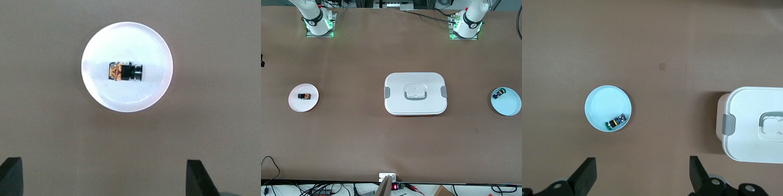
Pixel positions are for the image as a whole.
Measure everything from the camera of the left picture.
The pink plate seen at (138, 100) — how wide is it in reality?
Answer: About 18.6 cm
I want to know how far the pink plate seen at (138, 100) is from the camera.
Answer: About 58.8 cm
